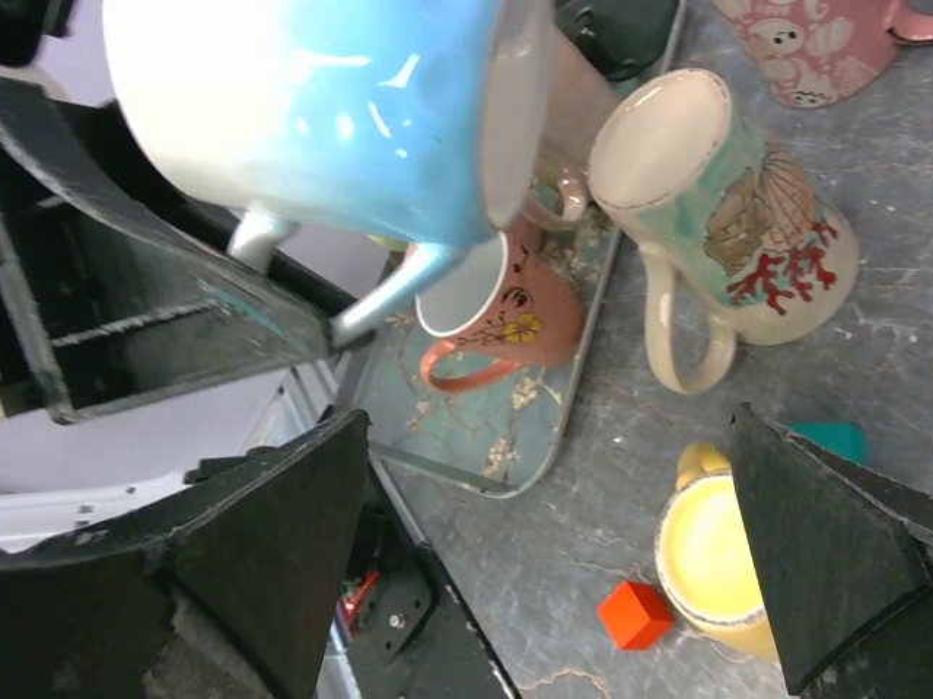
Pushing the blue mug at pixel <346, 115> in a straight line until it touches the yellow mug at pixel <706, 571>: which way does the blue mug at pixel <346, 115> travel in the camera's view, right or left?
Answer: right
Suppose I mirror this picture across its horizontal axis. Would the yellow mug at pixel <706, 571> then appear on the right or left?
Answer: right
Were the photo printed and hung upside down on a wall, which of the blue mug at pixel <346, 115> or the yellow mug at pixel <706, 571> would be seen nearer the ceiling?
Answer: the yellow mug
Would the blue mug at pixel <346, 115> need a longer hook than the yellow mug at pixel <706, 571> to pull it in to the camera?
Answer: no
